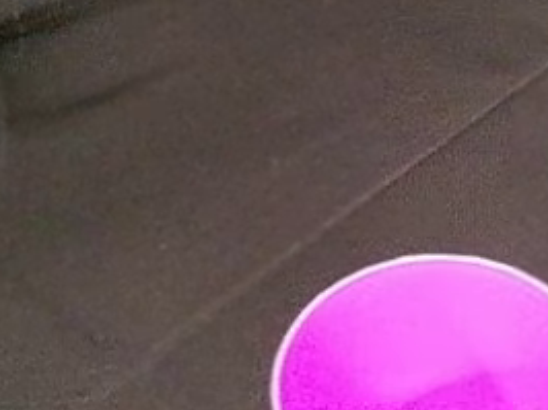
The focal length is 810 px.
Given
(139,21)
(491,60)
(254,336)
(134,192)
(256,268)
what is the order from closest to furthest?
(254,336) < (256,268) < (134,192) < (491,60) < (139,21)

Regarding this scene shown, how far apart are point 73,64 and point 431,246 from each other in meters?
0.230

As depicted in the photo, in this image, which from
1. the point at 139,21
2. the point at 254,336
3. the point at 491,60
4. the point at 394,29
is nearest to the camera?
the point at 254,336

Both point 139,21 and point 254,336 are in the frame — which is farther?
point 139,21

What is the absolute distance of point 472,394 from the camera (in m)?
0.193

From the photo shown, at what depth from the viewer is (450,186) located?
1.054 ft

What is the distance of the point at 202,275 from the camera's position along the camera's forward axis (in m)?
0.303

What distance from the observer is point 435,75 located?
38.7cm

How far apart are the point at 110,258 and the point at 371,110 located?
0.134m

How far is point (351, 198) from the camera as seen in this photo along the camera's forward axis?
0.324m

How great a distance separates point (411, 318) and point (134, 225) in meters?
0.170

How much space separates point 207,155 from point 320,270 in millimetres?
91

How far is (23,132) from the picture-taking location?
0.392m

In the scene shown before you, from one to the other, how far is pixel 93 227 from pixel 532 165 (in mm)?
178

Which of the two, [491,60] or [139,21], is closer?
[491,60]

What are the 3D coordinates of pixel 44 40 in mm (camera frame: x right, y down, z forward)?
(-124, -91, 463)

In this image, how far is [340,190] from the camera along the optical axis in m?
0.329

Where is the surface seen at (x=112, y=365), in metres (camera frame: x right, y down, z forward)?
(-0.052, 0.052, 0.277)

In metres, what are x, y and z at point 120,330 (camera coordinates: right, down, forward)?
(-0.051, 0.043, 0.287)

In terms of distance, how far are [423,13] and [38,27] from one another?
8.52 inches

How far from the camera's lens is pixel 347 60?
16.05 inches

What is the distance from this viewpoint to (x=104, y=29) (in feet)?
1.524
